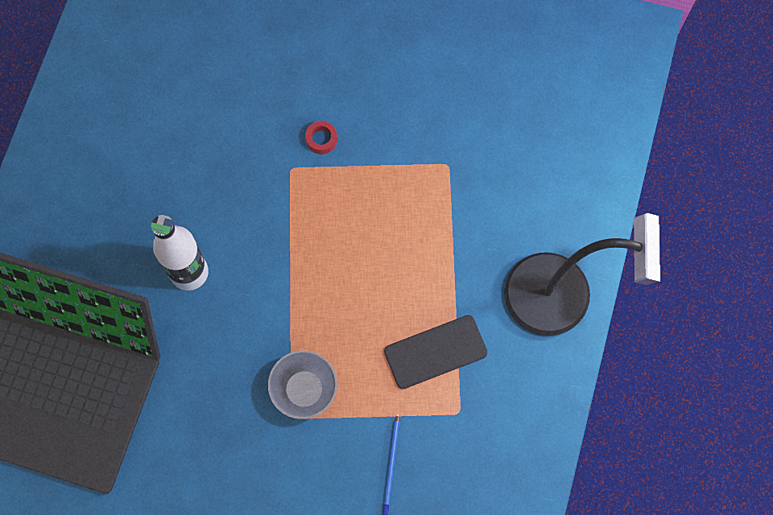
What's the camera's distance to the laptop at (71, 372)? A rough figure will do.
The laptop at (71, 372) is at a depth of 6 feet.
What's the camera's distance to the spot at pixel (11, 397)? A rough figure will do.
The spot at pixel (11, 397) is at a depth of 6 feet.
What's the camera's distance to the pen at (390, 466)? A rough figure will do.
The pen at (390, 466) is at a depth of 6 feet.
